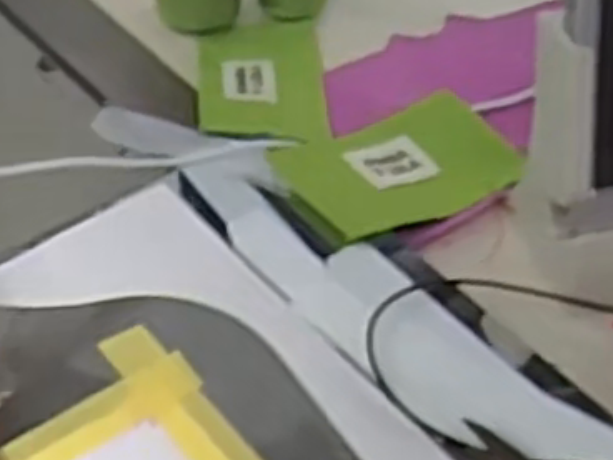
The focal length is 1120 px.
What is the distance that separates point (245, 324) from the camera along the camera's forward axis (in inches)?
21.55

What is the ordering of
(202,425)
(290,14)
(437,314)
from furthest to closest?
(290,14)
(437,314)
(202,425)

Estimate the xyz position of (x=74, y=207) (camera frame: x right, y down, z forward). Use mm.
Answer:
(-128, -12, 605)

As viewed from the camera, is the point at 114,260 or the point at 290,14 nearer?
the point at 114,260

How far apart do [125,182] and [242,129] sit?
0.285 feet

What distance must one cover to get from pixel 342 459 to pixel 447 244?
0.167 meters

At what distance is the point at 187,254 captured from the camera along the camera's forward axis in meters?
0.583

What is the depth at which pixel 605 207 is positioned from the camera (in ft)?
2.113

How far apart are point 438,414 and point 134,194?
21.4 cm

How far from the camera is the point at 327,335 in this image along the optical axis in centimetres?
53.6

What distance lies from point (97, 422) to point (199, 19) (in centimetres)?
34.2

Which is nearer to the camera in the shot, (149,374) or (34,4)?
(149,374)

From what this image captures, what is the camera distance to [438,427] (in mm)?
500

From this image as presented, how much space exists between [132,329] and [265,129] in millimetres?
177

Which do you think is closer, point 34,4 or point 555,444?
point 555,444

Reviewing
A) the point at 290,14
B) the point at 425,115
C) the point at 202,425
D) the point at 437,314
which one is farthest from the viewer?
the point at 290,14

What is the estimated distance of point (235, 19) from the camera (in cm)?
76.1

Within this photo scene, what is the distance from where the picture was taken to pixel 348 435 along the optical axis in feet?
1.639

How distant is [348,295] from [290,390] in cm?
6.2

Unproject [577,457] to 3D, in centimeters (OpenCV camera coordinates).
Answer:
(11.5, 9.7, 49.9)

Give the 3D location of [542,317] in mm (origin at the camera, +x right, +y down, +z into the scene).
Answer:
(118, 44, 582)

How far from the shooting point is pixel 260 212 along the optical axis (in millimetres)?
601

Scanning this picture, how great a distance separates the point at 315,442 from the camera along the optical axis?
499mm
